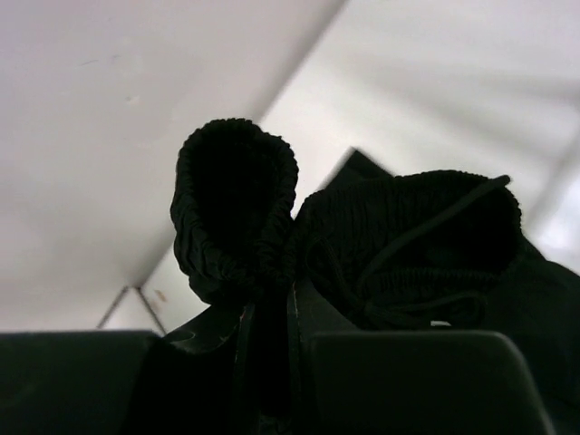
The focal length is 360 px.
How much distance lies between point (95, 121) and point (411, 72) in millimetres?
395

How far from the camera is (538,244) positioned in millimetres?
316

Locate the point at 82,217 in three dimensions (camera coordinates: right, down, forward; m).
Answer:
(-0.289, -0.003, 0.490)

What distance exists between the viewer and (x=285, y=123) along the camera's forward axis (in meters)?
0.53

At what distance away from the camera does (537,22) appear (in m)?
0.38

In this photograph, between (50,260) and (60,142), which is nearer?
(60,142)

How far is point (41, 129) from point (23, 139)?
2.1cm

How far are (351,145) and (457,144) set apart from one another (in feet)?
0.42

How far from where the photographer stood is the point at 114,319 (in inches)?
23.96

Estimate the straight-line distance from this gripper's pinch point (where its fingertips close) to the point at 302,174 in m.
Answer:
0.35

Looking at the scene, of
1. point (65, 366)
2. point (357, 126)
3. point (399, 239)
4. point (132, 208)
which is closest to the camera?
point (65, 366)

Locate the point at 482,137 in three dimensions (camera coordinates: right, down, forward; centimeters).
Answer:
(20.5, -8.9, 38.1)

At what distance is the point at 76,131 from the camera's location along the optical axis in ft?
1.39

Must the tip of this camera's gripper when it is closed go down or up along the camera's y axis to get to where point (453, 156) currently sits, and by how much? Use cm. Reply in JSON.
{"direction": "up", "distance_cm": 8.9}

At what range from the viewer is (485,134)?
14.96 inches

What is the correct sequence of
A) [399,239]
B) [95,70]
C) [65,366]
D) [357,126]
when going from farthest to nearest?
[357,126] → [95,70] → [399,239] → [65,366]

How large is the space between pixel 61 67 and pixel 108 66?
0.05 meters

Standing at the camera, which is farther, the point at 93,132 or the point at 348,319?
the point at 93,132

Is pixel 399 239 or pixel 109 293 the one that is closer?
pixel 399 239

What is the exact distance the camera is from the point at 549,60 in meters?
0.37

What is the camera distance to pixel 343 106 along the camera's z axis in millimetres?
487

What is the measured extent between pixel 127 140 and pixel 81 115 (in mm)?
63

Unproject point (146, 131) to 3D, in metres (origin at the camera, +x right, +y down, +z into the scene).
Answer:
(-0.195, -0.119, 0.479)

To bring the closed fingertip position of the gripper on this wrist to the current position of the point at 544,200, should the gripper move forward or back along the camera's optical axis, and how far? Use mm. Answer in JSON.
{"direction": "forward", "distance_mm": 182}

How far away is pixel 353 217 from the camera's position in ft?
0.64

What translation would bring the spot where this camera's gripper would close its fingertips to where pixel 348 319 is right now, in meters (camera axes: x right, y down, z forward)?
(0.018, 0.004, -0.065)

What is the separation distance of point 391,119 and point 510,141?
0.14 meters
